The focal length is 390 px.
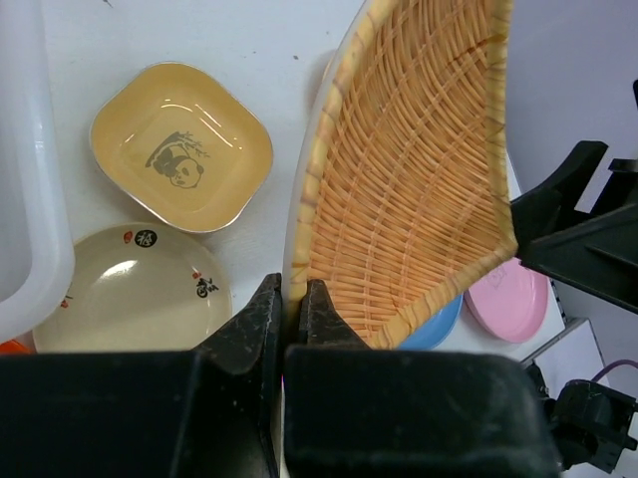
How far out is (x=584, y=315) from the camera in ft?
2.292

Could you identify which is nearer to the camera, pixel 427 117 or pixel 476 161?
pixel 427 117

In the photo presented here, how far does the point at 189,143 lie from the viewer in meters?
0.386

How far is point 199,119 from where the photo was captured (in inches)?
15.51

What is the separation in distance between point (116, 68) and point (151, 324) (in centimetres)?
24.1

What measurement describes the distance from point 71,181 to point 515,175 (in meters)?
0.702

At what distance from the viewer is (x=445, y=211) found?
24.4cm

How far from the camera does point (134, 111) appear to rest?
348 millimetres

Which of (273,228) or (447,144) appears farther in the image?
(273,228)

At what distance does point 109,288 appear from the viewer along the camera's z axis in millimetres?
323

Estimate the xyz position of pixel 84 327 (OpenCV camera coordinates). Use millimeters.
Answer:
(-180, 67, 308)

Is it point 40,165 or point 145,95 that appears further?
point 145,95

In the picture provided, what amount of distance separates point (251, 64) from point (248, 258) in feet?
0.738

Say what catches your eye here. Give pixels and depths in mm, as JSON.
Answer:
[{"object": "woven plate", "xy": [419, 178], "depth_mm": 226}, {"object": "yellow square panda dish", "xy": [181, 159], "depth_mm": 378}]

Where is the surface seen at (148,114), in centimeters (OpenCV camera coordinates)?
(-15.2, -12.0, 36.2)

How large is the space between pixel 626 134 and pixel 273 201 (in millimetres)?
557

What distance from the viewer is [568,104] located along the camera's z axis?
63.7 centimetres

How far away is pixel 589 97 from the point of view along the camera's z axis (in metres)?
0.612
